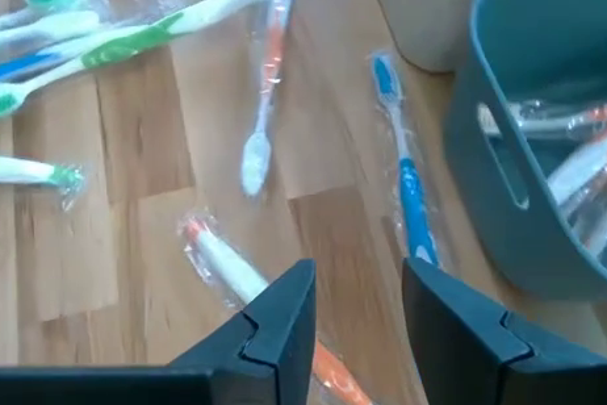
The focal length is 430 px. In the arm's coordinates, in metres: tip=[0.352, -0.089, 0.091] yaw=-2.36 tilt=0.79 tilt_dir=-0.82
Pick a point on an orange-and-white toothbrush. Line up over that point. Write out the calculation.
Orange-and-white toothbrush: pixel (339, 379)
Where the gripper would land: (339, 329)
Error right in the image ~ 0.000 m
Error up in the image ~ -0.021 m
Image right, in the arm's axes = (cos(yaw), sin(yaw)) = (cos(-2.36), sin(-2.36)) = (-0.710, -0.704)
Image up, in the arm's axes = (-sin(yaw), cos(yaw)) = (0.704, -0.710)
Move = error right * image right + error up * image up = 0.000 * (-0.710, -0.704) + (-0.021) * (0.704, -0.710) = (-0.015, 0.015) m
New position = tip + move = (0.352, -0.089) + (-0.015, 0.015) = (0.337, -0.074) m
Length of the move = sqrt((-0.015)**2 + 0.015**2) = 0.021 m
Lined up to begin with (within 0.02 m)? 0.021 >= 0.02, so no
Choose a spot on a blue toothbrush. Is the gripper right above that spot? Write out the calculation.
Blue toothbrush: pixel (406, 179)
Where the gripper would land: (339, 329)
Error right in the image ~ 0.036 m
Error up in the image ~ 0.076 m
Image right, in the arm's axes = (cos(yaw), sin(yaw)) = (cos(-2.36), sin(-2.36)) = (-0.710, -0.704)
Image up, in the arm's axes = (-sin(yaw), cos(yaw)) = (0.704, -0.710)
Move = error right * image right + error up * image up = 0.036 * (-0.710, -0.704) + 0.076 * (0.704, -0.710) = (0.028, -0.079) m
New position = tip + move = (0.352, -0.089) + (0.028, -0.079) = (0.380, -0.168) m
Length of the move = sqrt(0.028**2 + (-0.079)**2) = 0.084 m
Lined up (within 0.02 m)? 0.084 >= 0.02, so no
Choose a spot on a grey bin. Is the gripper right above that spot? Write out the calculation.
Grey bin: pixel (580, 134)
Where the gripper would land: (339, 329)
Error right in the image ~ 0.126 m
Error up in the image ~ 0.097 m
Image right, in the arm's axes = (cos(yaw), sin(yaw)) = (cos(-2.36), sin(-2.36)) = (-0.710, -0.704)
Image up, in the arm's axes = (-sin(yaw), cos(yaw)) = (0.704, -0.710)
Move = error right * image right + error up * image up = 0.126 * (-0.710, -0.704) + 0.097 * (0.704, -0.710) = (-0.021, -0.158) m
New position = tip + move = (0.352, -0.089) + (-0.021, -0.158) = (0.331, -0.247) m
Length of the move = sqrt((-0.021)**2 + (-0.158)**2) = 0.159 m
Lined up (within 0.02 m)? 0.159 >= 0.02, so no
